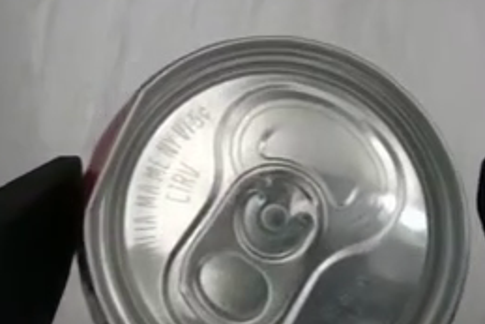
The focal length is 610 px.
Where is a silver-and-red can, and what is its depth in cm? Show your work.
Pixel: (276, 253)
Opposite edges: (87, 221), (467, 221)
Size in the image = 467 - 87 = 380 px
Actual size ≈ 5.9 cm
Depth = focal length * actual size / size in the image = 610 * 5.9 / 380 = 9.5 cm
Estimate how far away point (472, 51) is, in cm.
22.0
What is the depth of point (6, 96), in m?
0.223
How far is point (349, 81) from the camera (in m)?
0.098
